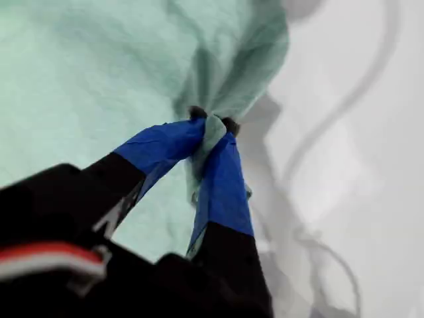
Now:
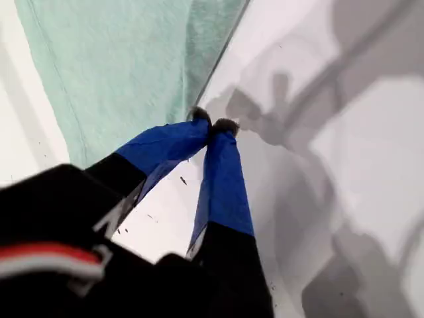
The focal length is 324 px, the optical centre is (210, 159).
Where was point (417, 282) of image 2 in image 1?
[352, 295]
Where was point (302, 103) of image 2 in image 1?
[260, 219]
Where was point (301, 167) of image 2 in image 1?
[273, 253]
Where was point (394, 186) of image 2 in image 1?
[320, 249]
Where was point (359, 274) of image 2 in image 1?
[325, 302]
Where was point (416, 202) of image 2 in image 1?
[333, 254]
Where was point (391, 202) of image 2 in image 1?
[322, 258]
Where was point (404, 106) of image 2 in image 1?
[307, 211]
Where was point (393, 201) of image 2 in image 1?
[323, 257]
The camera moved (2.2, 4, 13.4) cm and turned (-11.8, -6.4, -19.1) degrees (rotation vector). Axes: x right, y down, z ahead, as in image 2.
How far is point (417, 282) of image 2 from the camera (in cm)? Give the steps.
Same point in image 1: (352, 295)
Lens distortion: small
Corrected for the turn = (352, 295) rotated by (11.8, 6.4, 19.1) degrees = (343, 270)
Shift in x = 343 - 417 = -74 px
Pixels from centre = 343 - 210 = 133 px
Depth = (focal length · move right - pixels from centre · move ahead) / shift = (324 · 2.2 - 133 · 13.4) / (-74) = (712.8 - 1782.2) / (-74) = -1069.4 / (-74) = 14.5 cm
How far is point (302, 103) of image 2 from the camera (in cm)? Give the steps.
Same point in image 1: (260, 219)
Lens distortion: small
Corrected for the turn = (260, 219) rotated by (11.8, 6.4, 19.1) degrees = (284, 172)
Shift in y = 172 - 103 = 69 px
Pixels from centre = 172 - 159 = 13 px
Depth = (focal length · move down - pixels from centre · move ahead) / shift = (324 · 4 - 13 · 13.4) / 69 = (1296 - 174.2) / 69 = 1121.8 / 69 = 16.3 cm
